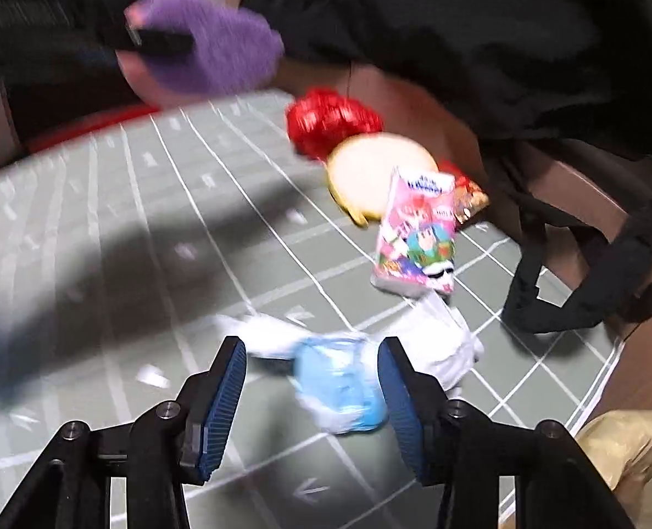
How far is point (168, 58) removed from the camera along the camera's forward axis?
5.18 inches

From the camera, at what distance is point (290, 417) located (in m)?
0.17

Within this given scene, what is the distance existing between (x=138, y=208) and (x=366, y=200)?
21.5 cm

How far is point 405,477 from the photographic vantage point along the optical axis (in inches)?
5.82

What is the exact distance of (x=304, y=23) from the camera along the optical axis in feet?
1.27

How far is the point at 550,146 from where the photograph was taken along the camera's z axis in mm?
232

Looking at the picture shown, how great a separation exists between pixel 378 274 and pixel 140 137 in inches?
15.17

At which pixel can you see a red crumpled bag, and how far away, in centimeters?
(329, 120), 33.5 centimeters

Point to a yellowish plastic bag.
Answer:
[642,476]

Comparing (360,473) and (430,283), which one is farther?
(430,283)

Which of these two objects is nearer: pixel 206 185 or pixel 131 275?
pixel 131 275

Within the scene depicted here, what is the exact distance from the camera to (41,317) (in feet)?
0.61

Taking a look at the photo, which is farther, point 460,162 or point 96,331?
point 460,162

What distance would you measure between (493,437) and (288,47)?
0.52m

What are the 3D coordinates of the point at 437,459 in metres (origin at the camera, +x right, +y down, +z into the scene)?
(0.027, 0.046, 0.068)

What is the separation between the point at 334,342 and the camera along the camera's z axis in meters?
0.17

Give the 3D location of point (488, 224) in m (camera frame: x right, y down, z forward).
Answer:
(0.158, -0.038, 0.302)

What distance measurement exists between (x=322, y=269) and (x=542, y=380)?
18.1 cm

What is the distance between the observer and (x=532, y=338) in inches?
8.36

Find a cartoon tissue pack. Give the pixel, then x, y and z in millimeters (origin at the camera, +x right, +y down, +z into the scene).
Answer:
(417, 235), at (66, -21, 240)
